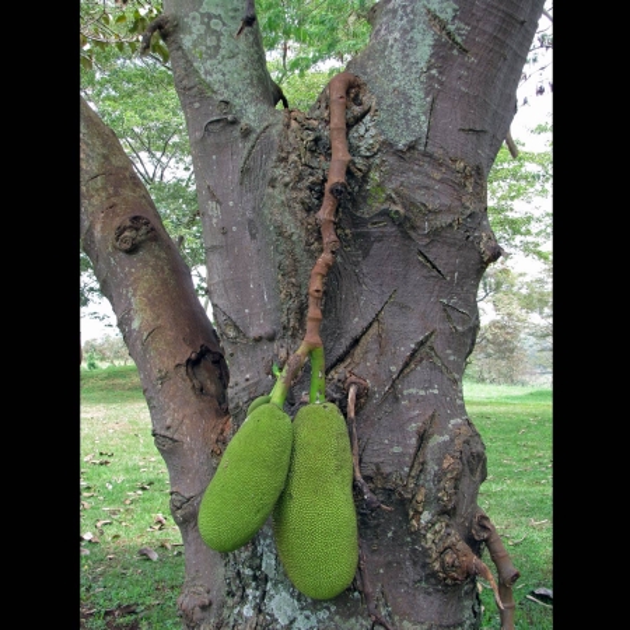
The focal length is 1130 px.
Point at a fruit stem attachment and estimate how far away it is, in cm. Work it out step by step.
Position in the image: (326, 249)
Edges: (282, 406), (349, 73)
Span in pixels = sqrt((349 - 282)^2 + (406 - 73)^2) = 340 px
Real span: about 66.9 cm
Distance from the camera = focal length * real span / span in pixels = 1130 * 66.9 / 340 = 222.3 cm
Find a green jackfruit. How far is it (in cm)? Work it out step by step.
Position in the image: (318, 506)
Edges: (317, 598), (319, 403)
Span in pixels = sqrt((319 - 317)^2 + (598 - 403)^2) = 195 px
Real span: about 35.4 cm
Distance from the camera = focal length * real span / span in pixels = 1130 * 35.4 / 195 = 205.1 cm
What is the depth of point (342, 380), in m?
2.320
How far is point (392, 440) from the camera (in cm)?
230.5
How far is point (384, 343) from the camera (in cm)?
235.8
